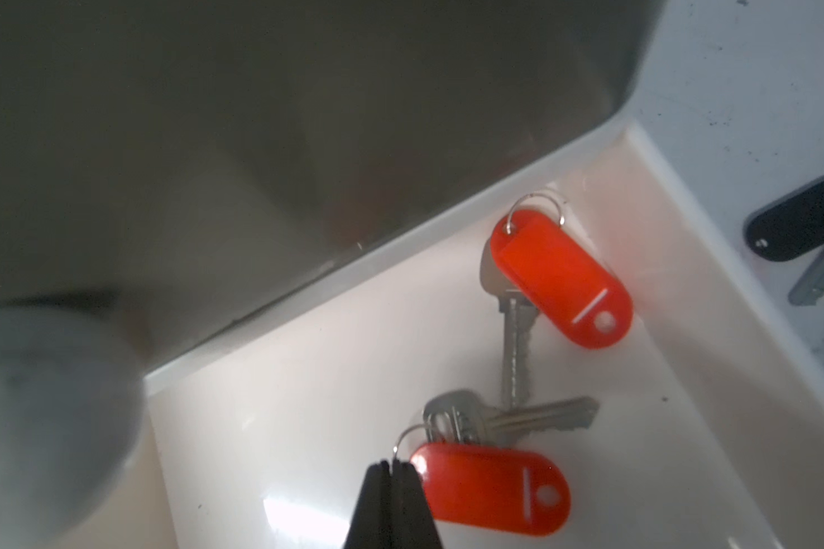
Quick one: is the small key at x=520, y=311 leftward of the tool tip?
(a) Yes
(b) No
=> b
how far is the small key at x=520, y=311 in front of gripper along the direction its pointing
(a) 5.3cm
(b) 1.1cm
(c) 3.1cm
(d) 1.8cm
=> a
